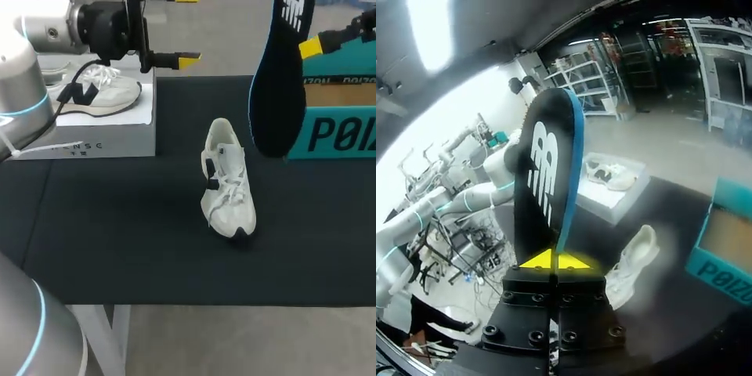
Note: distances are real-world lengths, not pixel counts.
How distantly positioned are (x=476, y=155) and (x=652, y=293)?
145.26 inches

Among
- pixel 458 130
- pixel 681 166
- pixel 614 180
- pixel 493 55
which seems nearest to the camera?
pixel 614 180

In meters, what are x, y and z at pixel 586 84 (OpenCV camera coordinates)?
(0.657, -2.836, 3.861)

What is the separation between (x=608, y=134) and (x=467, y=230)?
3.03m

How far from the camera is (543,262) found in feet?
0.30

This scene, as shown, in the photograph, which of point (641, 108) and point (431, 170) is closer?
point (431, 170)

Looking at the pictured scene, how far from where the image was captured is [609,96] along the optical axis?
3.15 metres

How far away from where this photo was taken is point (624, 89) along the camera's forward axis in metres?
2.89

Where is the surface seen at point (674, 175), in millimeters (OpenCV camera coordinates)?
(1328, -158, 1671)

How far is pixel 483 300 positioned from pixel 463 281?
21.28 inches

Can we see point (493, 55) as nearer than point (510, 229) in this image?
No

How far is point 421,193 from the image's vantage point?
129.2cm

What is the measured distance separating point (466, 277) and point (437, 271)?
3.176 feet

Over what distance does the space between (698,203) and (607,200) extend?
0.42 metres

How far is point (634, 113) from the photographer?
10.732ft

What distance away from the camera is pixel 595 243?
1.980 ft

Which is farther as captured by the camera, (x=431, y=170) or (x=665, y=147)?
(x=665, y=147)

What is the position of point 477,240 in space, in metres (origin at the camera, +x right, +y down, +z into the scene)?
(-1.135, 0.697, 1.889)

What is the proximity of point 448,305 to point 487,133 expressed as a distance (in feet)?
7.54

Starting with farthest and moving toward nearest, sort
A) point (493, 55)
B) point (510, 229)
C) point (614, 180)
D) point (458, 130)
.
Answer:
point (493, 55) > point (458, 130) > point (510, 229) > point (614, 180)

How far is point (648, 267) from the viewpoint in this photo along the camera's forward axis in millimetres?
438

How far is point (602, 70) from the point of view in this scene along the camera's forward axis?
2.63 metres

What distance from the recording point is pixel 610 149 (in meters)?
2.63
